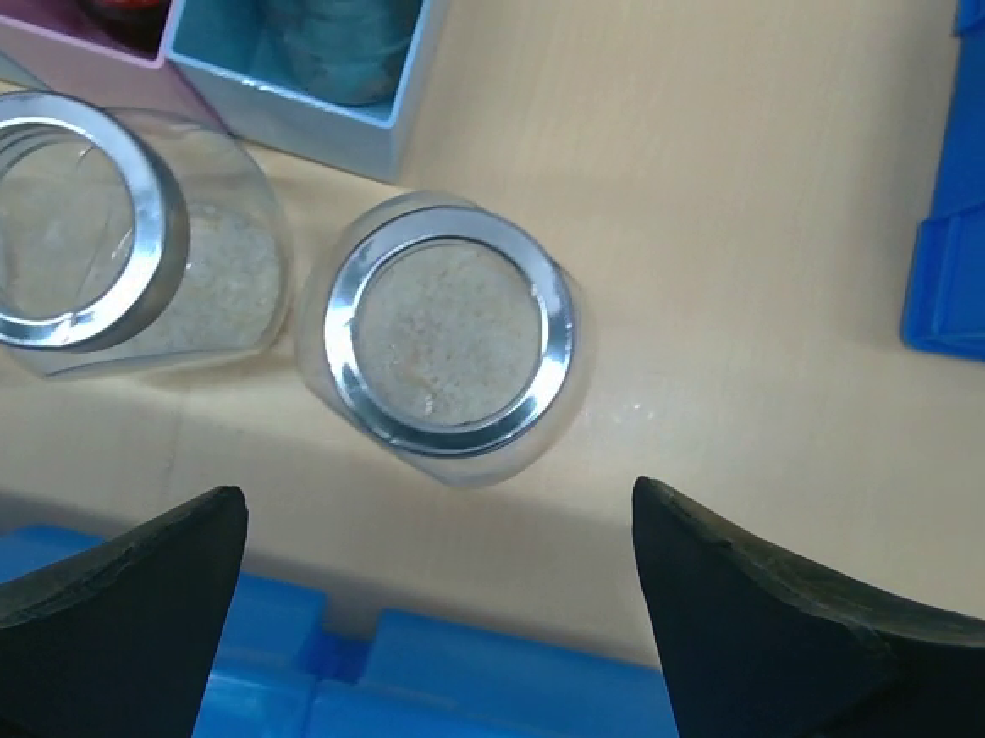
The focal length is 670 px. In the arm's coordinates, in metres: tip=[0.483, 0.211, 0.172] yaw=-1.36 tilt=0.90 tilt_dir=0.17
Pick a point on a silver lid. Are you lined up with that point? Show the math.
Silver lid: pixel (11, 126)
Where the gripper would land, going straight down: (434, 463)
Offset right in the image ≈ -0.110 m
Offset up in the image ≈ 0.095 m
Image right, in the arm's axes = (cos(yaw), sin(yaw)) = (cos(-1.36), sin(-1.36)) = (0.209, -0.978)
Image up, in the arm's axes = (-sin(yaw), cos(yaw)) = (0.978, 0.209)
Move = offset right × image right + offset up × image up = -0.110 × (0.209, -0.978) + 0.095 × (0.978, 0.209) = (0.070, 0.127) m
Target = tip + move = (0.483, 0.211) + (0.070, 0.127) = (0.553, 0.338) m
Length of the move = √(0.070² + 0.127²) = 0.145 m
Lined up (within 0.02 m)? 0.145 ≥ 0.02, so no
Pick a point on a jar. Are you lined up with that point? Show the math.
Jar: pixel (93, 237)
Where the gripper would land, going straight down: (434, 463)
Offset right in the image ≈ -0.090 m
Offset up in the image ≈ 0.067 m
Image right, in the arm's axes = (cos(yaw), sin(yaw)) = (cos(-1.36), sin(-1.36)) = (0.209, -0.978)
Image up, in the arm's axes = (-sin(yaw), cos(yaw)) = (0.978, 0.209)
Move = offset right × image right + offset up × image up = -0.090 × (0.209, -0.978) + 0.067 × (0.978, 0.209) = (0.047, 0.102) m
Target = tip + move = (0.483, 0.211) + (0.047, 0.102) = (0.530, 0.313) m
Length of the move = √(0.047² + 0.102²) = 0.112 m
Lined up (within 0.02 m)? 0.112 ≥ 0.02, so no
